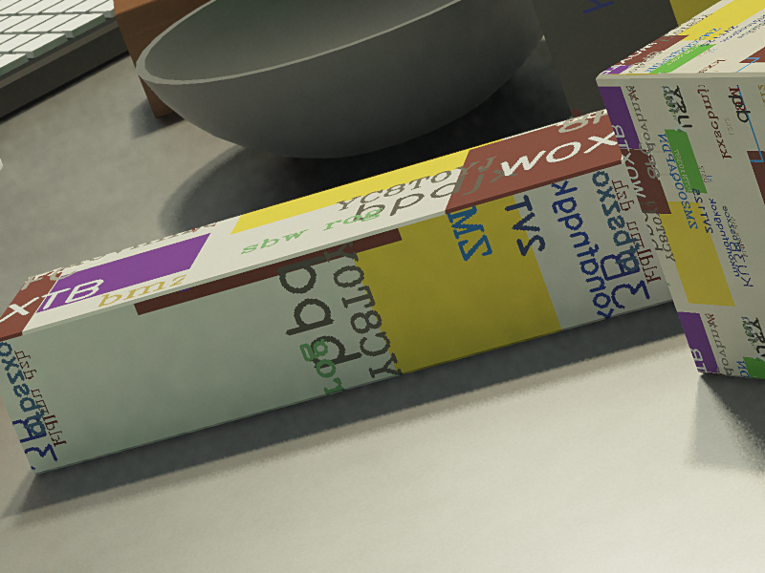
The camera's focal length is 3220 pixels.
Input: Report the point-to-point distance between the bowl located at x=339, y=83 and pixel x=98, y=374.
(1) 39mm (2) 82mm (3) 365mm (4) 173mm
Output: 4
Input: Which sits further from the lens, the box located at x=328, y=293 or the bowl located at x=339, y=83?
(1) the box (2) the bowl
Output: 2
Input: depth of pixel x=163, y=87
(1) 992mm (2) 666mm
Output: 1
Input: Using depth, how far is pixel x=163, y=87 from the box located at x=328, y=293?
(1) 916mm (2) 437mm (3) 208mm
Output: 3
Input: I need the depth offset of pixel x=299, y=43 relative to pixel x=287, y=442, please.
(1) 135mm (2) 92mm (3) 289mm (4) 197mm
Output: 3
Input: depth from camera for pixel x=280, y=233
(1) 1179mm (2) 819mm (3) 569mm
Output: 2
